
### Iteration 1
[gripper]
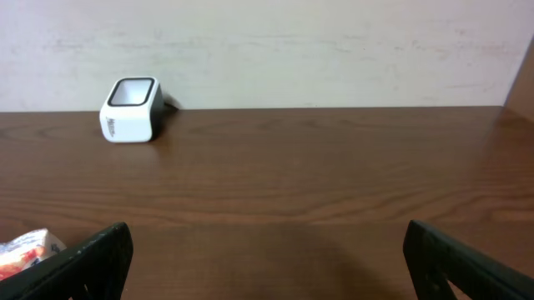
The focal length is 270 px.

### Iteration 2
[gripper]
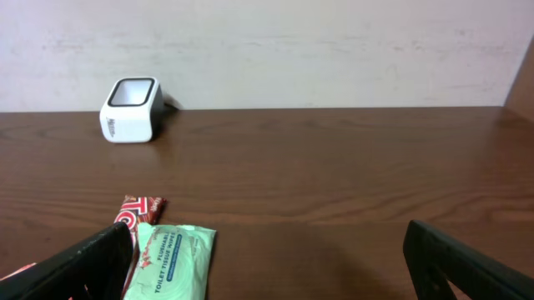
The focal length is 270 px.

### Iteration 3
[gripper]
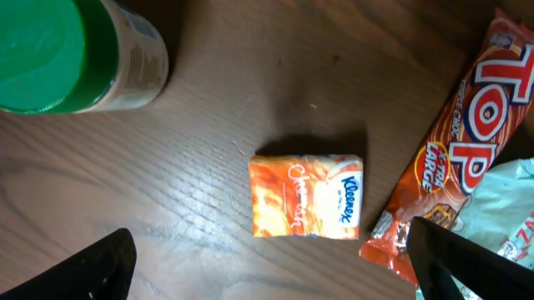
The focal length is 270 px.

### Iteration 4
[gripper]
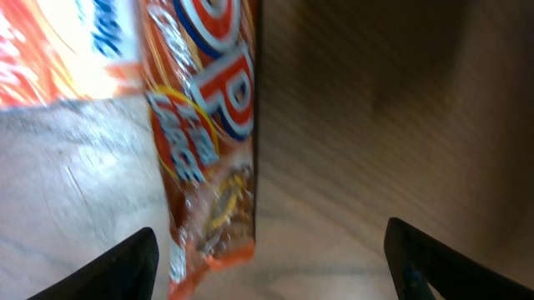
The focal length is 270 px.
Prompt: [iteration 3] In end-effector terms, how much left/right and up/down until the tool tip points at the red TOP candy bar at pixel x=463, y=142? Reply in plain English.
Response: Move 117 mm right and 8 mm up.

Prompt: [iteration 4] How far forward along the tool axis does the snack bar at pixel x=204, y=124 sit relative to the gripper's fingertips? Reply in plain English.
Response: The snack bar at pixel x=204, y=124 is 15 mm ahead.

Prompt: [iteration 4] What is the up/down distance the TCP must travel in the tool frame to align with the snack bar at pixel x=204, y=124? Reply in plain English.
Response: Looks like 40 mm up.

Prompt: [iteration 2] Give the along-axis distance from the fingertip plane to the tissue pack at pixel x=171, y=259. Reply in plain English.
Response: 105 mm more.

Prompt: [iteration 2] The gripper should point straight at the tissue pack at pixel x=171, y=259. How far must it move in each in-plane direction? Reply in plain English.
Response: Move 83 mm left and 118 mm down to align with the tissue pack at pixel x=171, y=259.

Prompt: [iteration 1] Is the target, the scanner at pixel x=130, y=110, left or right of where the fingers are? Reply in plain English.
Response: I'd say left.

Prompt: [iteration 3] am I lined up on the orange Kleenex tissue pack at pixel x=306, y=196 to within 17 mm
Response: No

